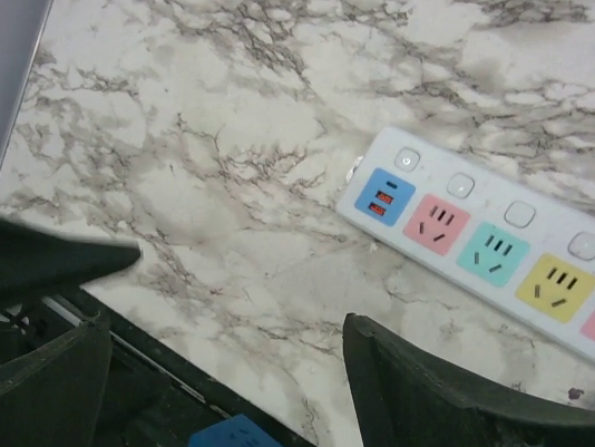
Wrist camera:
Is the pink plug block at (437, 222) lost if only the left half of the frame is kept?
yes
Which side of the pink plug block at (437, 222) would you tap to send it toward the middle of the picture, right or left?
right
